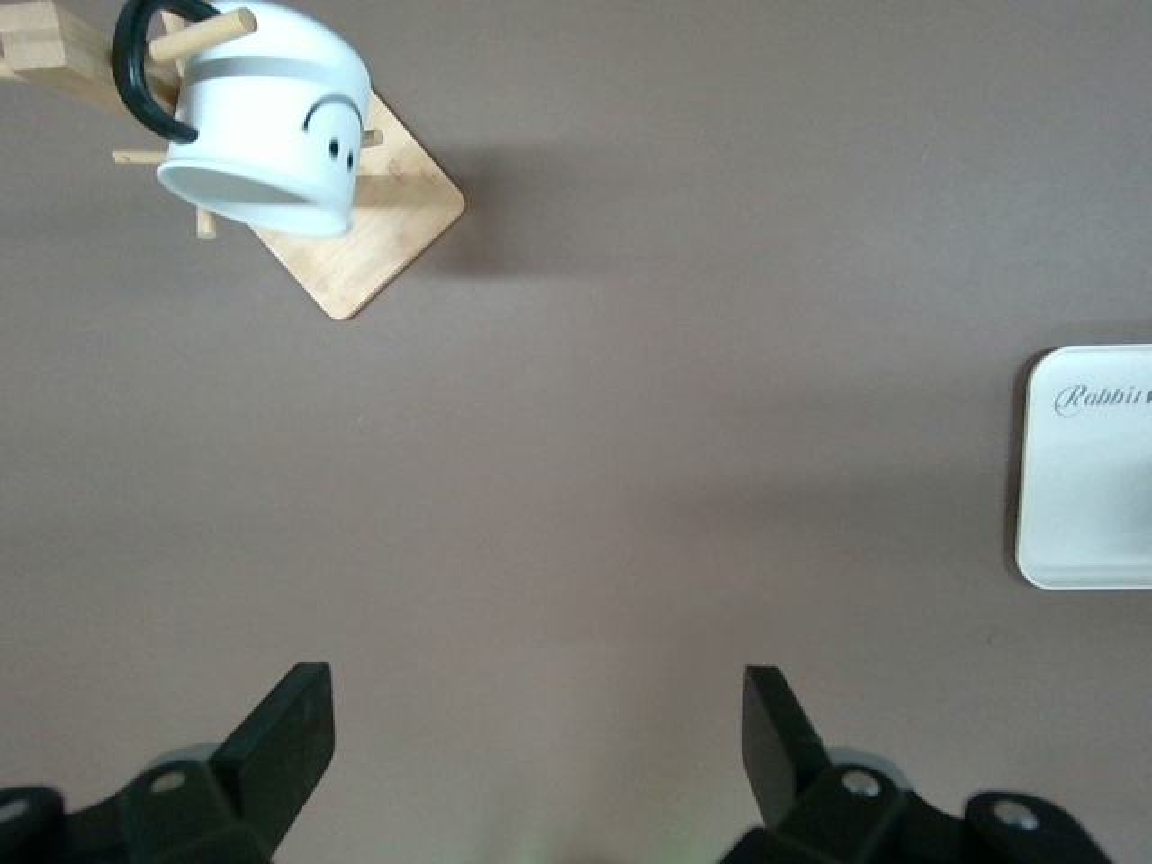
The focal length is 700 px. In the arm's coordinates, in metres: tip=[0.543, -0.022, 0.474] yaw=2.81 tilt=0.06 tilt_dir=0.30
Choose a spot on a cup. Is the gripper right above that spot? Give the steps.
Cup: pixel (265, 130)
Going straight down, the gripper lands at: (596, 442)
Gap right in the picture ≈ -0.145 m
Gap up in the picture ≈ 0.189 m
Picture right, in the arm's axes = (cos(yaw), sin(yaw)) = (cos(2.81), sin(2.81)) = (-0.946, 0.326)
Picture up, in the arm's axes = (-sin(yaw), cos(yaw)) = (-0.326, -0.946)
Move = gap right × picture right + gap up × picture up = -0.145 × (-0.946, 0.326) + 0.189 × (-0.326, -0.946) = (0.076, -0.226) m
Goal = tip + move = (0.543, -0.022) + (0.076, -0.226) = (0.619, -0.248) m
Distance to move = √(0.076² + (-0.226)²) = 0.238 m
Lined up (within 0.02 m)? 0.238 ≥ 0.02, so no
